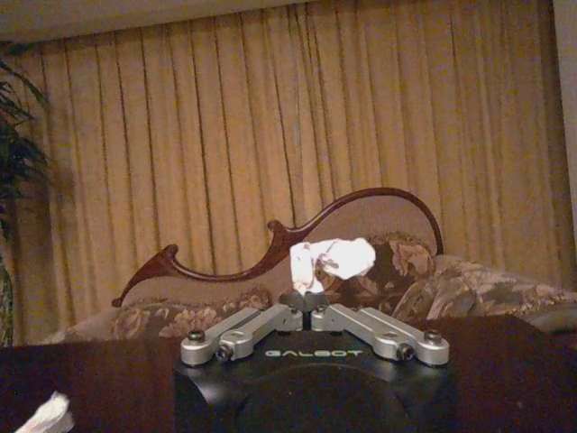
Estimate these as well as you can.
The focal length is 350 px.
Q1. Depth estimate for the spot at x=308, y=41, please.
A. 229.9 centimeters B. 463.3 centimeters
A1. A.

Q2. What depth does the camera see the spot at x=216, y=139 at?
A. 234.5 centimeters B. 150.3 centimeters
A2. A.

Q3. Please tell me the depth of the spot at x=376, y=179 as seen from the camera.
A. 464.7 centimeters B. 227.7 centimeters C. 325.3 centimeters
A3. B.

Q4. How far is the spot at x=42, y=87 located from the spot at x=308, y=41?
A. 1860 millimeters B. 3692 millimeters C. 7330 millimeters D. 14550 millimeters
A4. A.

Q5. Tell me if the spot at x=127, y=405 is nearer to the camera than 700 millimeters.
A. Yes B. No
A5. A.

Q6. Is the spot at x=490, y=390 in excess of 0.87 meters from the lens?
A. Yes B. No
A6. B.

